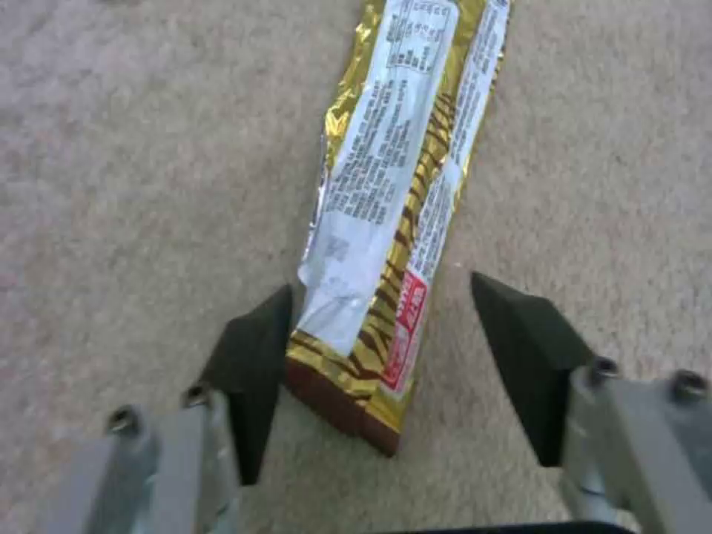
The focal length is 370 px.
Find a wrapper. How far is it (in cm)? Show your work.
Location: (404, 117)
Opposite edges: (318, 193), (447, 227)
Size in the image = √((447 - 318)² + (227 - 193)²) = 133 px
Real size ≈ 5.6 cm
Depth = focal length × real size / size in the image = 370 × 5.6 / 133 = 15.6 cm
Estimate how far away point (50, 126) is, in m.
0.140
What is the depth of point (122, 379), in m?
0.124
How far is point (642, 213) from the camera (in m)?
0.184
